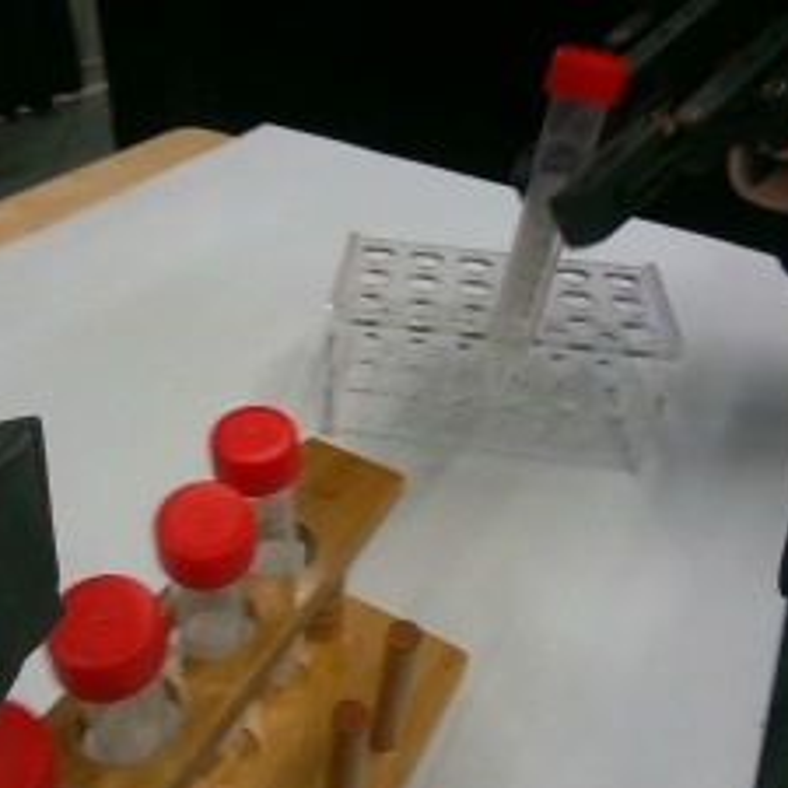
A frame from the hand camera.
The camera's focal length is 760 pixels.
For my lab report, what is the width of the red screw cap located at <257, 443> (cm)? Round it. Tell me briefly. Answer: Close to 2 cm.
